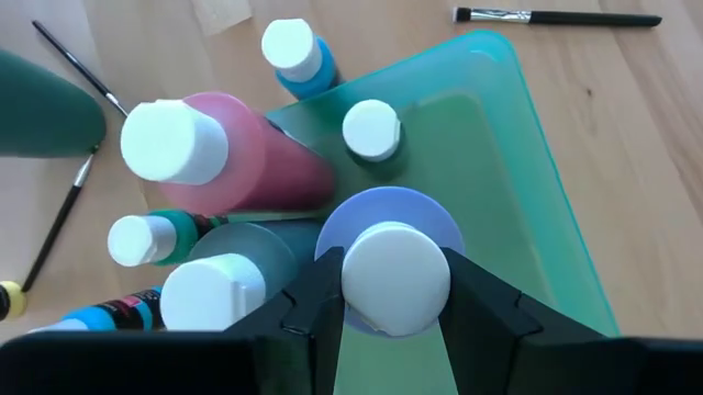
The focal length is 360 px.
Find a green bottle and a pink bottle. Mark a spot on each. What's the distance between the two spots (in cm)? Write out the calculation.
Green bottle: pixel (52, 119), depth ~ 25.4 cm
Pink bottle: pixel (203, 147), depth ~ 11.7 cm
Gap across the image ~ 17.4 cm
Depth gap = 25.4 - 11.7 = 13.7 cm
Total distance = sqrt(gap across the image**2 + depth gap**2) = sqrt(17.4**2 + 13.7**2) = 22.1 cm
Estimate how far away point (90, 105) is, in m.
0.29
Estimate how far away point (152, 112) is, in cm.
11.2
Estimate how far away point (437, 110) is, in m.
0.26
